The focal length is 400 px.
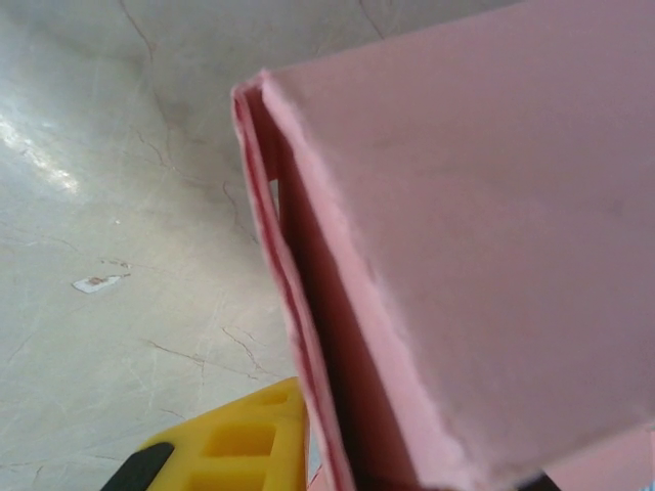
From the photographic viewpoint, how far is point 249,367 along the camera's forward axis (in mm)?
156

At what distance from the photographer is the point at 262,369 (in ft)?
0.531

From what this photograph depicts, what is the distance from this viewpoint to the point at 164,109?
69mm

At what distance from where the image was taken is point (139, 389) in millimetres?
137

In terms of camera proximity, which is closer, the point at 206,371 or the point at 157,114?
the point at 157,114

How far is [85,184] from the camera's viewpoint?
2.90 inches

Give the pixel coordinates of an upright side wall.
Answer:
[308, 332]

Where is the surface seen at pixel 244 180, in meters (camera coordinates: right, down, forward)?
(-0.017, -0.014, 0.087)

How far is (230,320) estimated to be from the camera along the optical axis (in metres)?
0.126

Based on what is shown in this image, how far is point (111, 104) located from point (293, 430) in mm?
61

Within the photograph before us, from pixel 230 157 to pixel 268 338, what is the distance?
0.080 meters

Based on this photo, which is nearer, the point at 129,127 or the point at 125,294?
the point at 129,127

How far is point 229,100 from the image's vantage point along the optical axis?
0.072 metres

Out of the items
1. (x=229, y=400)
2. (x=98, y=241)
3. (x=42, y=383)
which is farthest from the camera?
(x=229, y=400)

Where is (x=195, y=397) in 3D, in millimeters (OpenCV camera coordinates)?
(-50, 60, 158)

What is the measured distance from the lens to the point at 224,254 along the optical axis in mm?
102

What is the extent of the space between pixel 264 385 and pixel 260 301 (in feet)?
0.220

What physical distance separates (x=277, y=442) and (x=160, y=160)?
0.055 m
